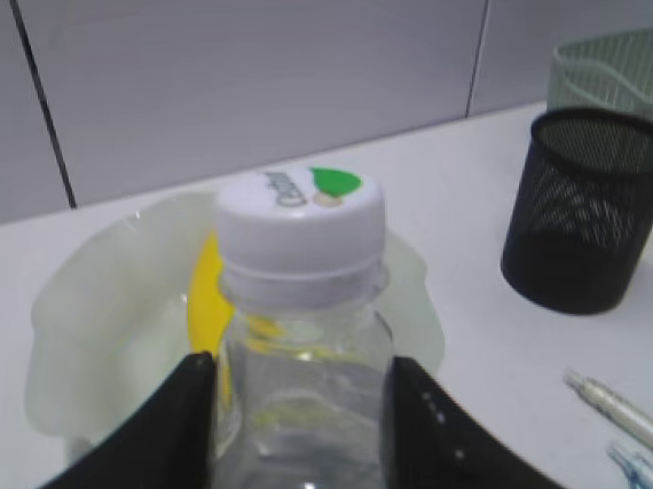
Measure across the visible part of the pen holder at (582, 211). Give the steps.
Actual size ≈ 12.7 cm
Edge pixels: (560, 311), (606, 111)
Size in the image = √((606 − 560)² + (311 − 111)²) = 205 px
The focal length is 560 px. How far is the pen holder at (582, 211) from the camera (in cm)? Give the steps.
Depth = focal length × actual size / size in the image = 560 × 12.7 / 205 = 34.7 cm
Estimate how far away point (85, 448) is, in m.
0.282
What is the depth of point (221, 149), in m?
0.489
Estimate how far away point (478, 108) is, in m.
0.578
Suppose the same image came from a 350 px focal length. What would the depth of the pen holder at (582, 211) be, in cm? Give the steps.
Depth = focal length × actual size / size in the image = 350 × 12.7 / 205 = 21.7 cm
